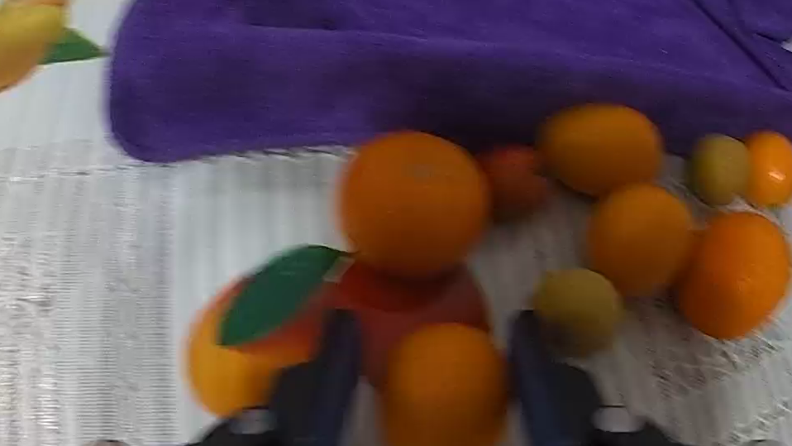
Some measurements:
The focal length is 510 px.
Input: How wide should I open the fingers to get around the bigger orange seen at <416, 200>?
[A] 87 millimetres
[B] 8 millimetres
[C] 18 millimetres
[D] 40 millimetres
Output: D
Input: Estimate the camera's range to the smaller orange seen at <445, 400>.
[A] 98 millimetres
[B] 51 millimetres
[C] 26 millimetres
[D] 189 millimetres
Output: A
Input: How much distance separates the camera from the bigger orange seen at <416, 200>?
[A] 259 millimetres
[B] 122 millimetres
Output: B
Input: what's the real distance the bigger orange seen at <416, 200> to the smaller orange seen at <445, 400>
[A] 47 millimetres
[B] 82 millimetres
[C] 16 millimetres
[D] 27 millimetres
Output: A
